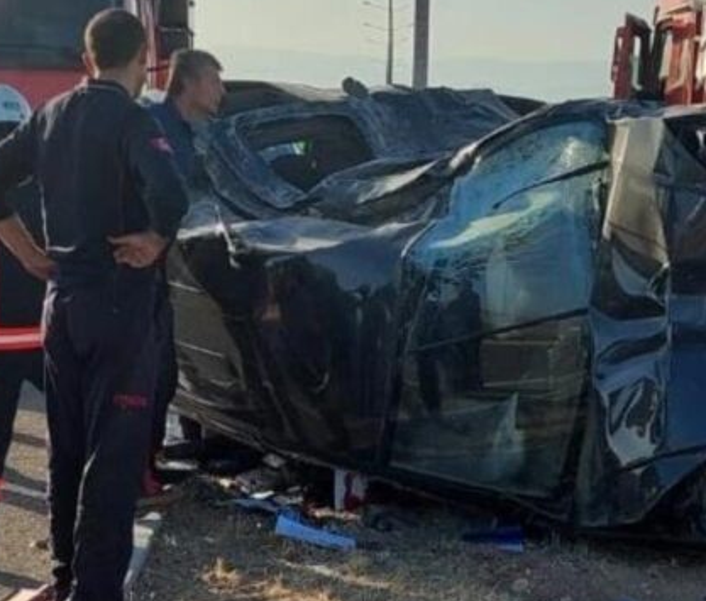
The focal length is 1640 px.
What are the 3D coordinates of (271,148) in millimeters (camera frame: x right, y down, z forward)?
(-376, -704, 7566)

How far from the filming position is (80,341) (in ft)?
15.6

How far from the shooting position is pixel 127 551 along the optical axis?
4.77 metres

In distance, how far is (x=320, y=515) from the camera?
633 centimetres

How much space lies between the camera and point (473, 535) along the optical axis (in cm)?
604

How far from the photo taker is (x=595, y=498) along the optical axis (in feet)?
18.1

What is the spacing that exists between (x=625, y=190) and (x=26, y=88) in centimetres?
506

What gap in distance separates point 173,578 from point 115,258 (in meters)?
1.33

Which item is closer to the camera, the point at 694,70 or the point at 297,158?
the point at 297,158

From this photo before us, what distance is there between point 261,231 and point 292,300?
0.40 metres

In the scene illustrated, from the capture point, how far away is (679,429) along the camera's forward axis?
536 centimetres

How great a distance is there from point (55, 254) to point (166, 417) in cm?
280

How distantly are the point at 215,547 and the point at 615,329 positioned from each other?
1666 mm

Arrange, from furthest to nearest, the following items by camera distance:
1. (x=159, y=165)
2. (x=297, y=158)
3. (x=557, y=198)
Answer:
(x=297, y=158) → (x=557, y=198) → (x=159, y=165)

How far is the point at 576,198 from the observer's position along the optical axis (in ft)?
18.7

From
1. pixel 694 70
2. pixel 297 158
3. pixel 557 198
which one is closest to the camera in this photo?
pixel 557 198

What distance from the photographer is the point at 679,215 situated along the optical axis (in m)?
5.42

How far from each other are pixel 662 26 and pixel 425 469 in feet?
38.3

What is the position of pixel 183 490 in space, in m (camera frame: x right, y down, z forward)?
(-0.69, 0.77, 6.75)

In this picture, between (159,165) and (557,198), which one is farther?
(557,198)

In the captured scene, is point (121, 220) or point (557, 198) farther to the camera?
point (557, 198)

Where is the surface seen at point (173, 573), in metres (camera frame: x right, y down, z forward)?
(-0.61, 0.92, 5.60)

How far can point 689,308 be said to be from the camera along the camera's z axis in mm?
5447
